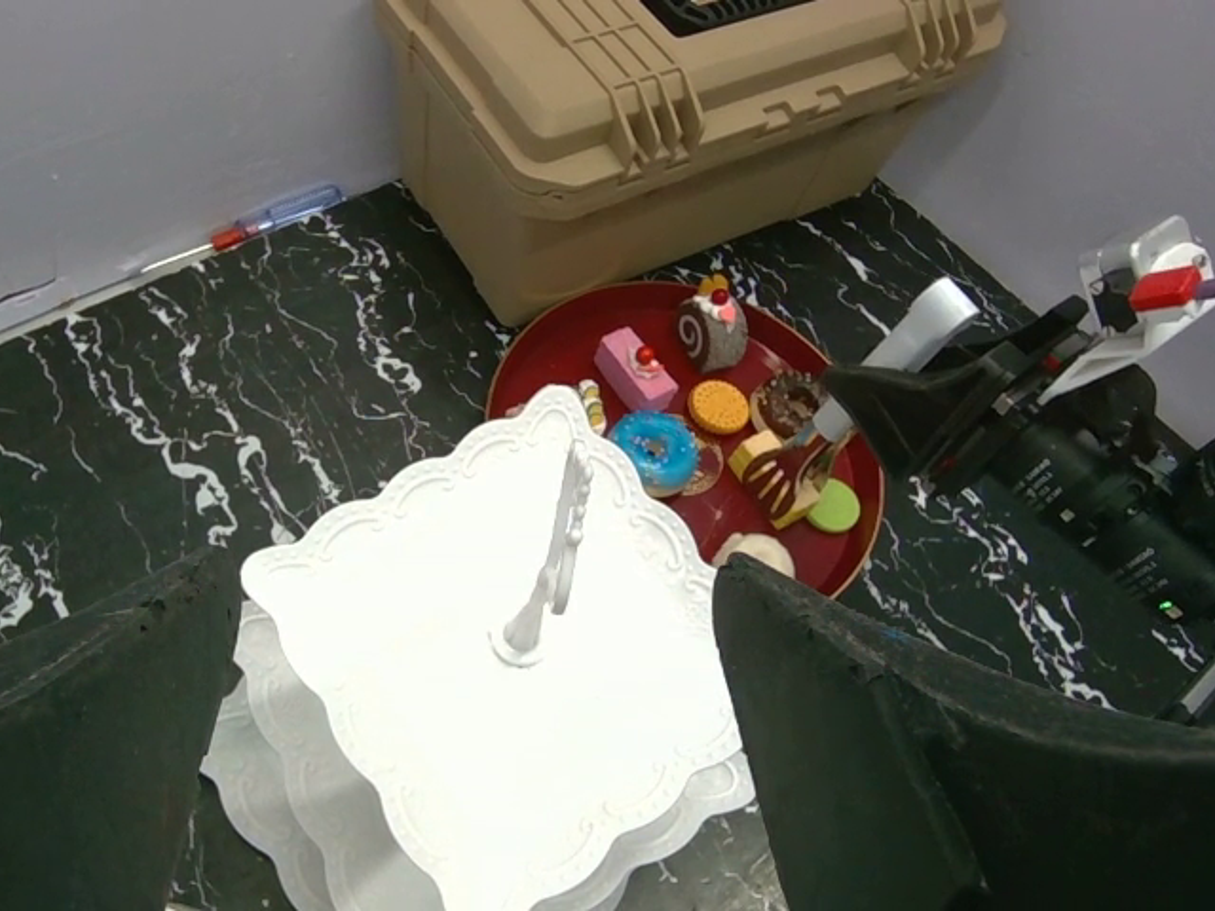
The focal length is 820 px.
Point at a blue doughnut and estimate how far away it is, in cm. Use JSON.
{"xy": [654, 437], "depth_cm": 60.5}
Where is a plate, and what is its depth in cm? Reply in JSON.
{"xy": [553, 346], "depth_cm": 66.2}
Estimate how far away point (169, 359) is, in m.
0.628
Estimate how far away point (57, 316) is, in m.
0.636
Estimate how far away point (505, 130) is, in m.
0.511
